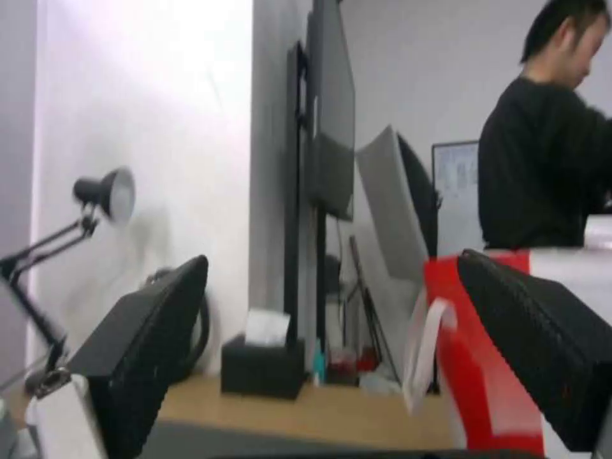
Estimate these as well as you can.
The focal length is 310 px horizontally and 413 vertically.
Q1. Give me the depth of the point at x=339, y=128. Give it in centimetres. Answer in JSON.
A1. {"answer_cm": 121.6}

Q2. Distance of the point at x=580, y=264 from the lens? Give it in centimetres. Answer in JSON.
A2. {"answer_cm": 30.1}

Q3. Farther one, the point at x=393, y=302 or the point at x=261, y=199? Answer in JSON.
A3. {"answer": "point at x=393, y=302"}

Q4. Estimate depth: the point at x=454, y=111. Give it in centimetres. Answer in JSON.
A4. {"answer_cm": 297.6}

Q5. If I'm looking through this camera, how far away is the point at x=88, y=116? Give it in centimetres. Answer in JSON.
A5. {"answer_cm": 107.6}

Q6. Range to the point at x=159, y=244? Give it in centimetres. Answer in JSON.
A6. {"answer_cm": 100.4}

